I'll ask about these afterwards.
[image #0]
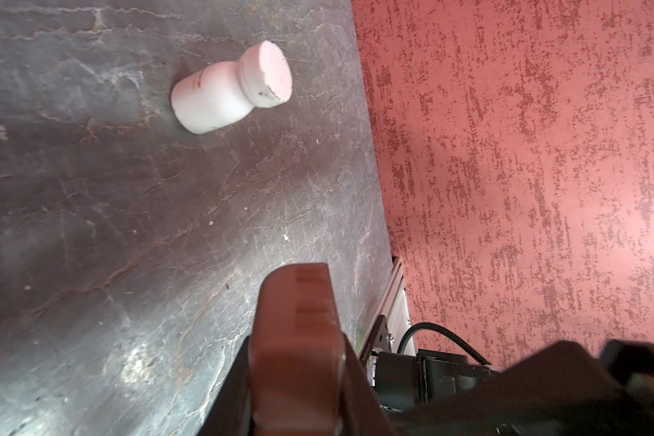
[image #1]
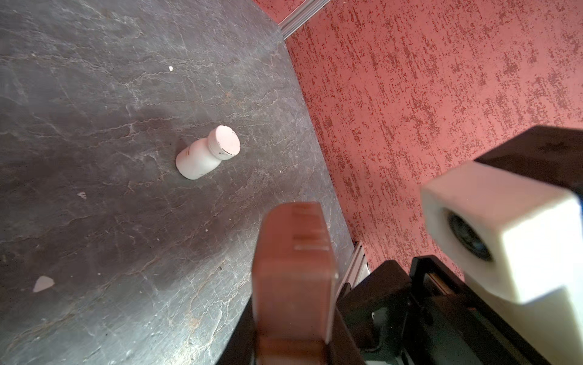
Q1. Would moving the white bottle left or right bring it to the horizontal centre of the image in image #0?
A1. Right.

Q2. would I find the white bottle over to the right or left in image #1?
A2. Left.

